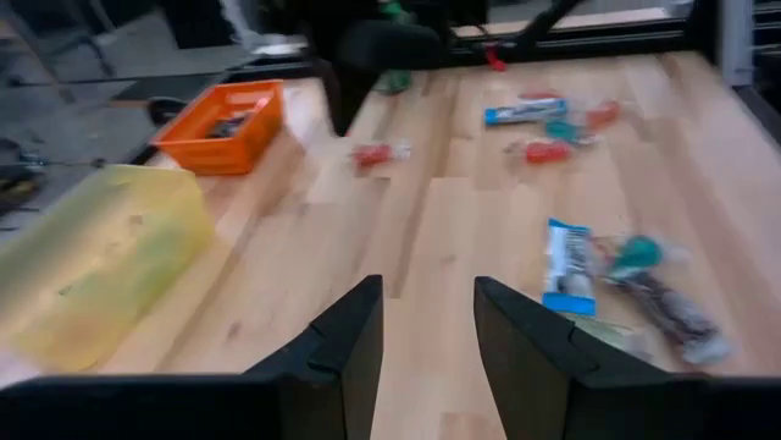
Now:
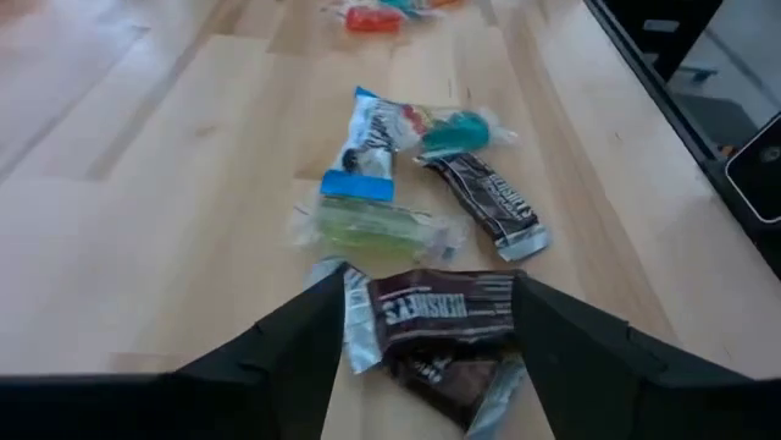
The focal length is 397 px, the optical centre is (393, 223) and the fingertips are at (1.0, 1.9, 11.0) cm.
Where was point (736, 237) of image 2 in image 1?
out of view
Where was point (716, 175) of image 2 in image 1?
out of view
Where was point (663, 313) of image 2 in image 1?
out of view
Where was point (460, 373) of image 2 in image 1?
out of view
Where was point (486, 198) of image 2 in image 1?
[669, 314]
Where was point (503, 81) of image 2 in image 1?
[665, 197]
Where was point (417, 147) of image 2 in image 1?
[605, 269]
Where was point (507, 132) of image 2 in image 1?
[677, 249]
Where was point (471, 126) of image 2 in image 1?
[646, 249]
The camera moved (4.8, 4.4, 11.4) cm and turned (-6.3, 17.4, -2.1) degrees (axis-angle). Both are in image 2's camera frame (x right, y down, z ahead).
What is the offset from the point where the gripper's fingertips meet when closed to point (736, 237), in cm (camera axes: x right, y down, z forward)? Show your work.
Match in image 1: out of view, so can't triangulate
Depth by eye ≈ 19.8 cm
Right of the camera ≈ 17.3 cm
Down from the camera ≈ 0.7 cm
From the fingertips = (right, down, depth) - fingertips = (17.3, 0.7, 19.8) - (1.0, 1.9, 11.0) = (16.3, -1.2, 8.8) cm
Between the fingers? no
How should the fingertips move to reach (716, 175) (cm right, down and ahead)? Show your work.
Match in image 1: out of view, so can't triangulate
Depth by eye ≈ 21.9 cm
Right of the camera ≈ 18.1 cm
Down from the camera ≈ -2.7 cm
From the fingertips = (right, down, depth) - fingertips = (18.1, -2.7, 21.9) - (1.0, 1.9, 11.0) = (17.1, -4.6, 10.9) cm
Between the fingers? no
